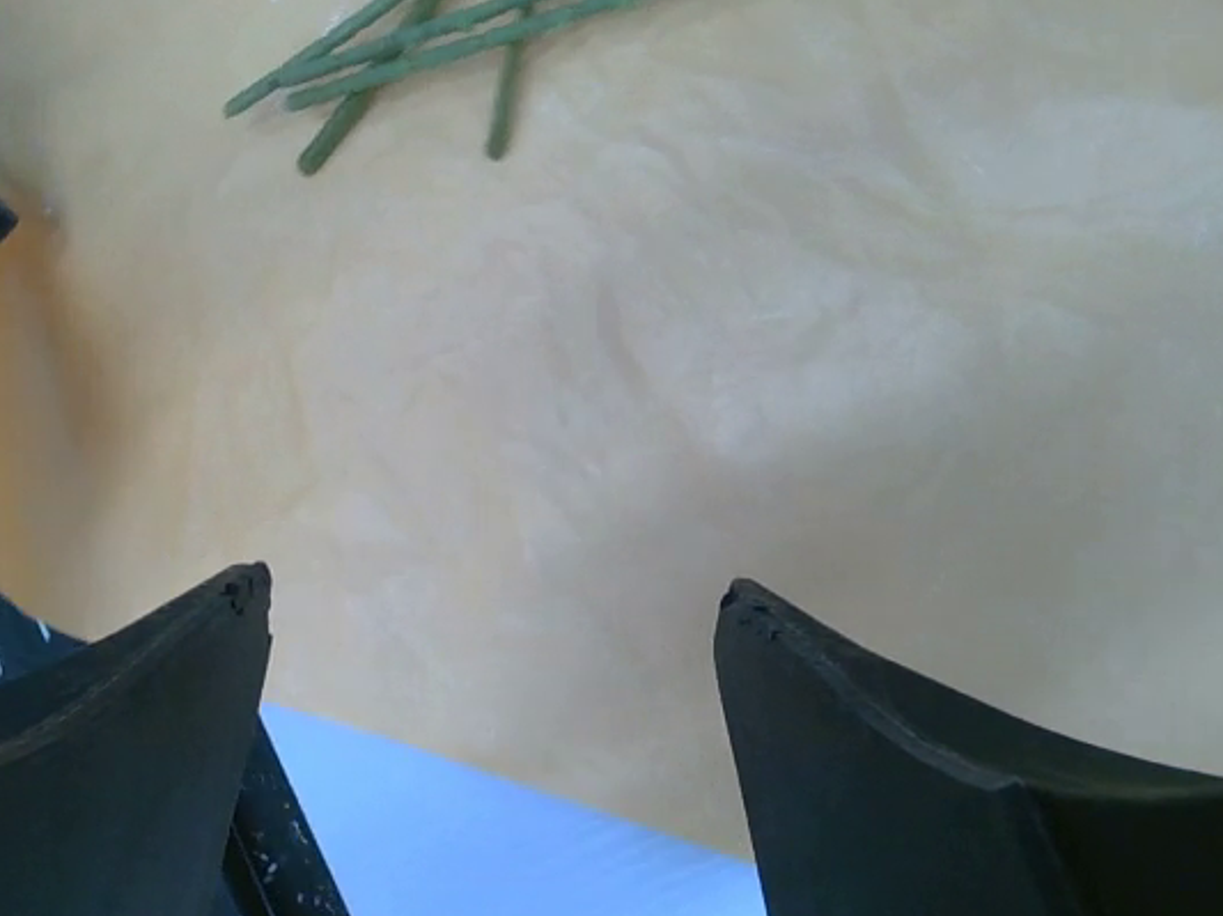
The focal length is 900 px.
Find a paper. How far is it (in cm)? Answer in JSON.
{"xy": [829, 292], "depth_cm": 23.0}
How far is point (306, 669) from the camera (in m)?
0.290
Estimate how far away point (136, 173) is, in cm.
31.1
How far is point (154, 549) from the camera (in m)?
0.310
